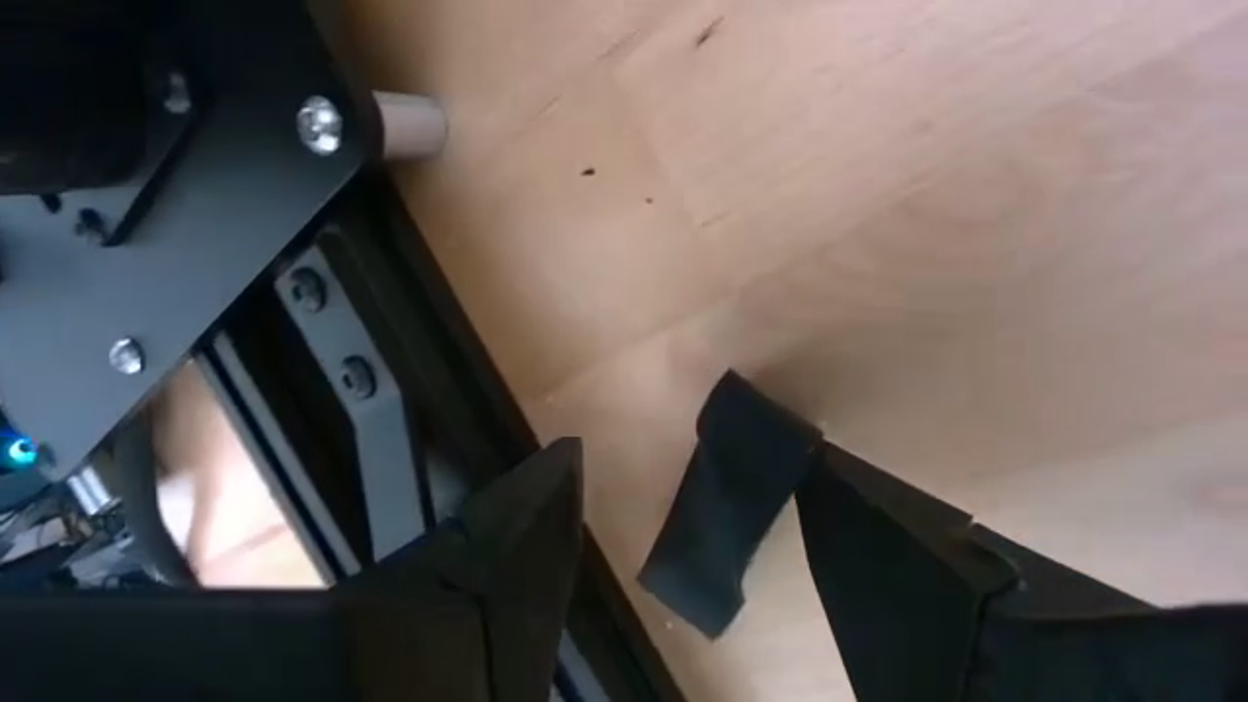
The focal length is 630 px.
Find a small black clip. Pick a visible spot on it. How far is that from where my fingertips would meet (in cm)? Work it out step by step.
Where the fingertips would meet: at (688, 467), depth ~ 11.0 cm
Small black clip: at (732, 496), depth ~ 11.1 cm
Ahead = object depth - fingertip depth = 11.1 - 11.0 = 0.1 cm
Right of the fingertips ~ 0.8 cm
Down from the fingertips ~ 0.5 cm
Straight-line distance = sqrt(ahead**2 + right**2 + down**2) = sqrt(0.1**2 + 0.8**2 + 0.5**2) = 0.9 cm
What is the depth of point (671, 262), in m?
0.122
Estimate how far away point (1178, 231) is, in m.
0.088
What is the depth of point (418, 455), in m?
0.131
